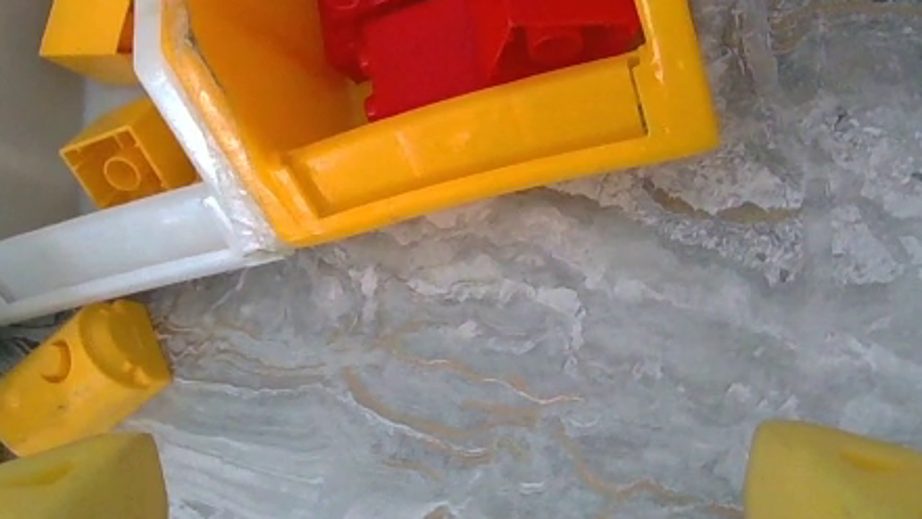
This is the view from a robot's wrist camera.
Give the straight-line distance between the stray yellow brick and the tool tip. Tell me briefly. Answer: Approximately 19.8 centimetres.
